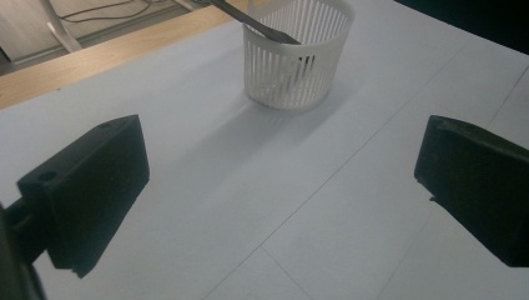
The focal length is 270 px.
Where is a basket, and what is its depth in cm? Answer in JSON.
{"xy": [288, 70], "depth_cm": 27.4}
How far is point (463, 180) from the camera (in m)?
0.072
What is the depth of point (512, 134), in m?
0.335
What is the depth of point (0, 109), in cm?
31.9
